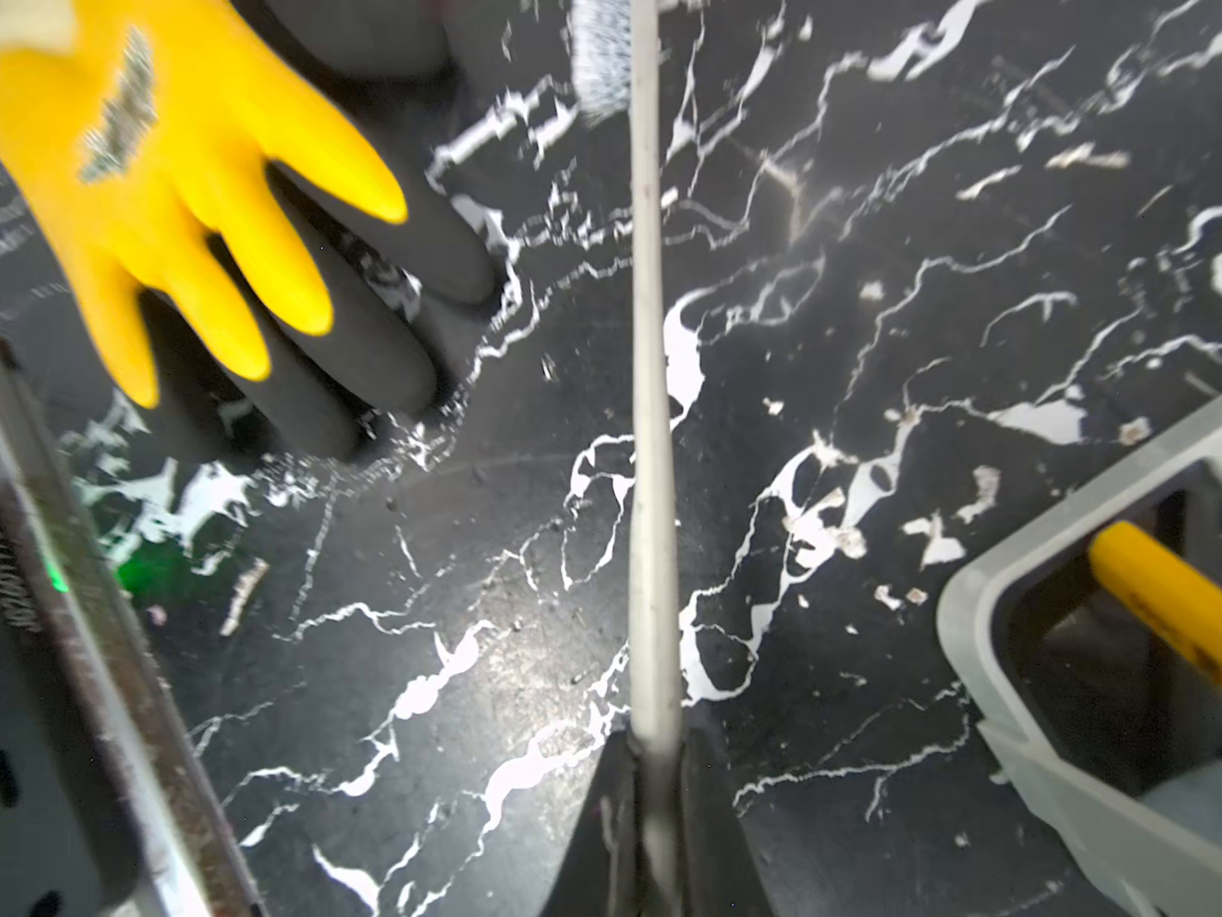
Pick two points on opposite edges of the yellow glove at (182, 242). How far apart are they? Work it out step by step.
True size ≈ 9.5 cm
Edges: (77, 301), (367, 139)
Apparent size = √((367 − 77)² + (301 − 139)²) = 332 px
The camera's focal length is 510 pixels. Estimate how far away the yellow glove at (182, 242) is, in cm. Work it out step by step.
Distance = focal length × true size / apparent size = 510 × 9.5 / 332 = 14.6 cm
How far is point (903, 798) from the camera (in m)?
0.12
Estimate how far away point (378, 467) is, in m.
0.15
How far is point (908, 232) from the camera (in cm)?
14.8
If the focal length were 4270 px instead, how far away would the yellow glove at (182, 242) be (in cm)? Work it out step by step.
Distance = focal length × true size / apparent size = 4270 × 9.5 / 332 = 122.2 cm
